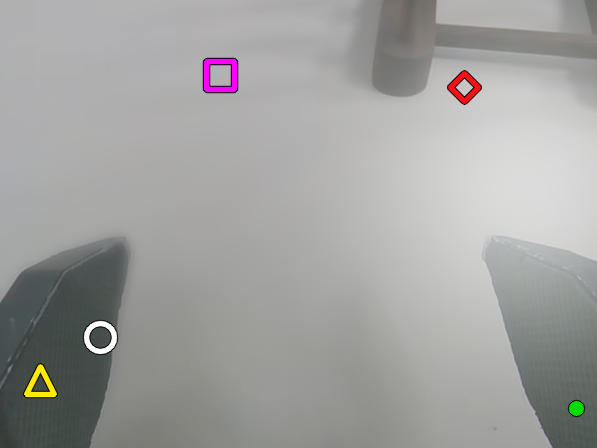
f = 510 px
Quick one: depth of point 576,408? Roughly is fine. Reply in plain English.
Roughly 77 mm.
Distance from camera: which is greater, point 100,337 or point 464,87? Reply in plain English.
It's point 464,87.
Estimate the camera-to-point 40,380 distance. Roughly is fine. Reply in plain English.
The camera is 63 mm from point 40,380.
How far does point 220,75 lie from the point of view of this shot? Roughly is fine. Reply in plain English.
Estimated at 221 mm.
